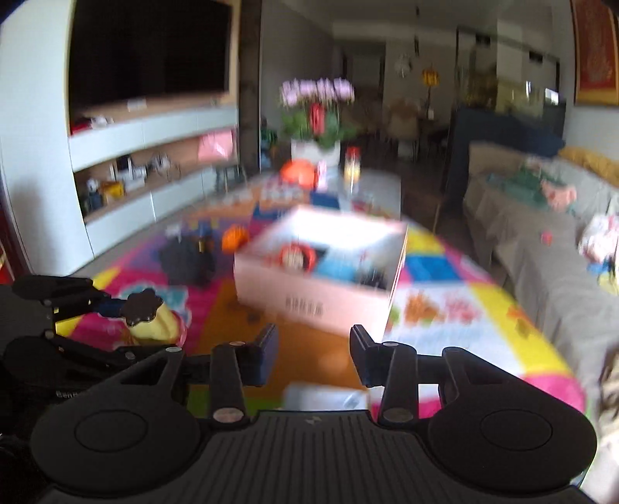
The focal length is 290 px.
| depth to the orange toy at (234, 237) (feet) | 1.6 |
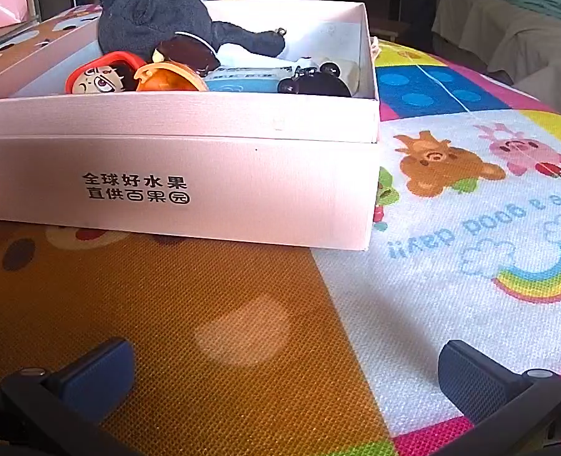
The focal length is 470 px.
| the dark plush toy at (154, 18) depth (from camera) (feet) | 0.9 |
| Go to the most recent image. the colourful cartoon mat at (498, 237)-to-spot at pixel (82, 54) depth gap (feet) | 0.3 |
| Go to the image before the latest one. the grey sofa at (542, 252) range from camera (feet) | 2.5 |
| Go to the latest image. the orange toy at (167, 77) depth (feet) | 0.6 |
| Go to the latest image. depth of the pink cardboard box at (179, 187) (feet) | 0.6 |
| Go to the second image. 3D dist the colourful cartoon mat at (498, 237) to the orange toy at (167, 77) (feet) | 0.5 |
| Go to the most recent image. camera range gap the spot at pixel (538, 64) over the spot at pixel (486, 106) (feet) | 1.8 |
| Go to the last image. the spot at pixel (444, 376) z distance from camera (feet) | 0.4 |
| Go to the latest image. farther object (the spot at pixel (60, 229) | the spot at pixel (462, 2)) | spot at pixel (462, 2) |
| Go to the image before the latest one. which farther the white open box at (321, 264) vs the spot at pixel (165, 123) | spot at pixel (165, 123) |
